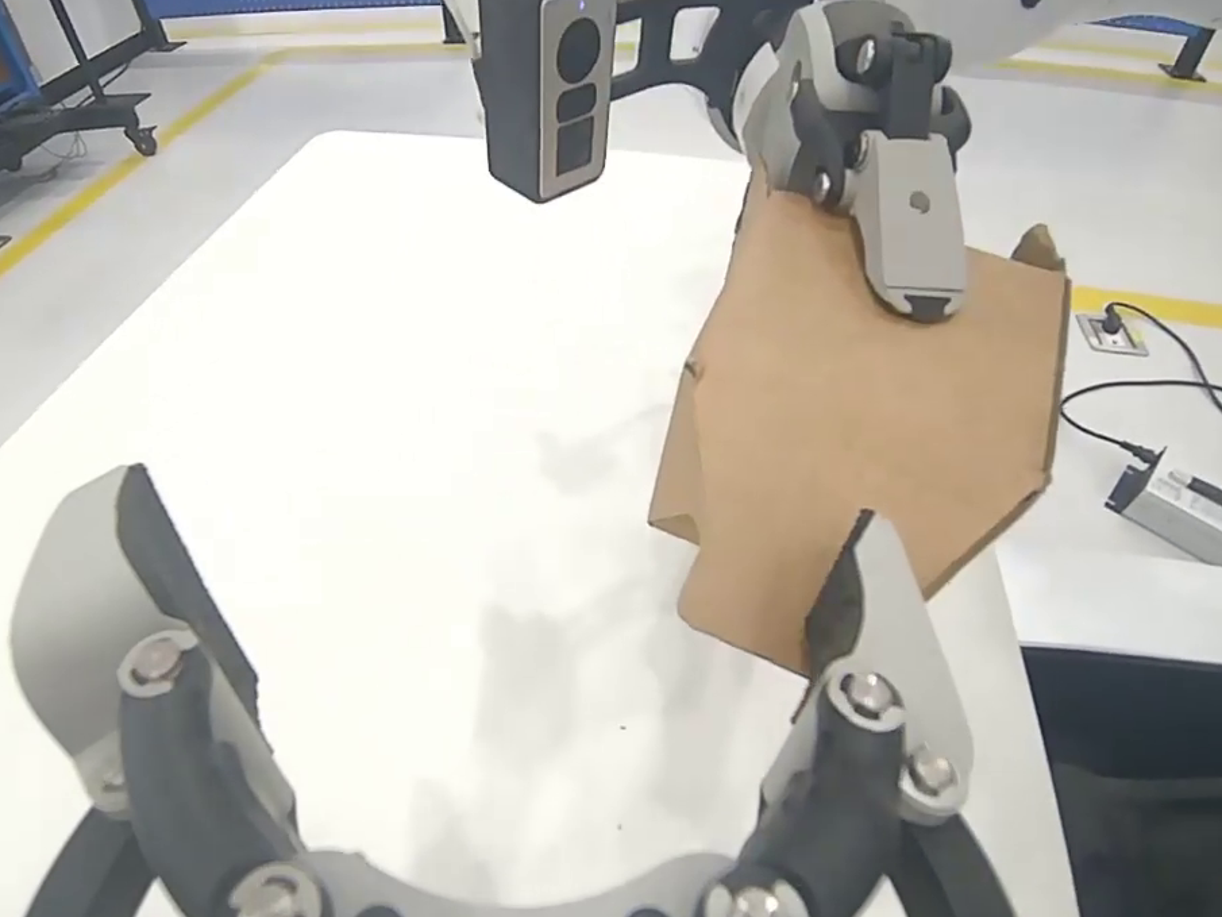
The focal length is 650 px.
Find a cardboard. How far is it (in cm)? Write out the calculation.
Location: (813, 407)
Opposite edges: (676, 402), (1048, 474)
Span in the image = √((1048 − 676)² + (474 − 402)²) = 379 px
Actual span ≈ 8.1 cm
Distance from the camera = focal length × actual span ÷ span in the image = 650 × 8.1 ÷ 379 = 13.9 cm
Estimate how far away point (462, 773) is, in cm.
27.3
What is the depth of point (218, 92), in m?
2.61
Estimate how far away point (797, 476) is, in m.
0.15
